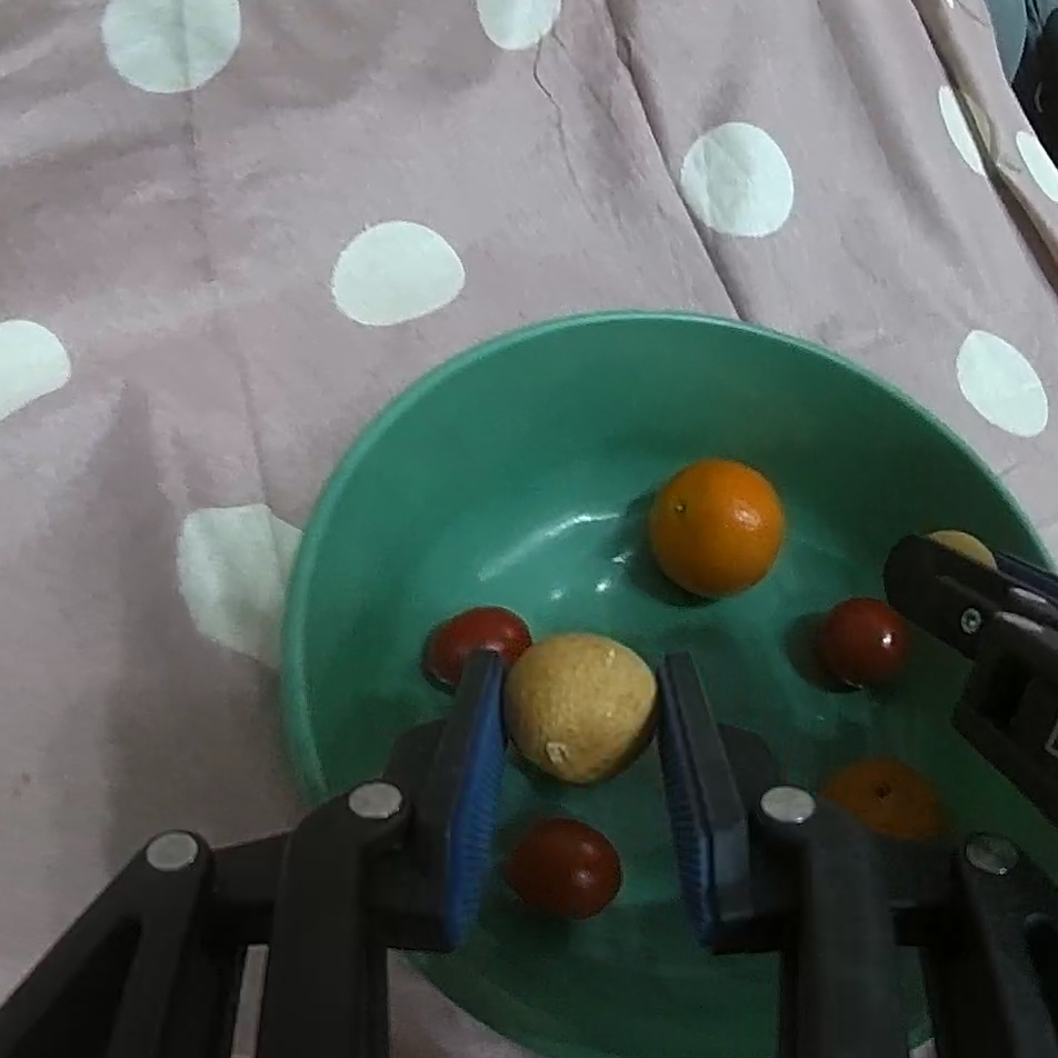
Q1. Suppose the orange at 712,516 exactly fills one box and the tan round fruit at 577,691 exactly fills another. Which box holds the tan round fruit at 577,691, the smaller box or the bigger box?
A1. the smaller box

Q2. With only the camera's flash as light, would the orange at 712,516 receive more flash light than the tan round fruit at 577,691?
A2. no

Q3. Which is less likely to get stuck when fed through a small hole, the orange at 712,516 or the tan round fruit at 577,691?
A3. the tan round fruit

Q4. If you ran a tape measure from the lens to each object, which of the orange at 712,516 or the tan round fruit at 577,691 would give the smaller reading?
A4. the tan round fruit

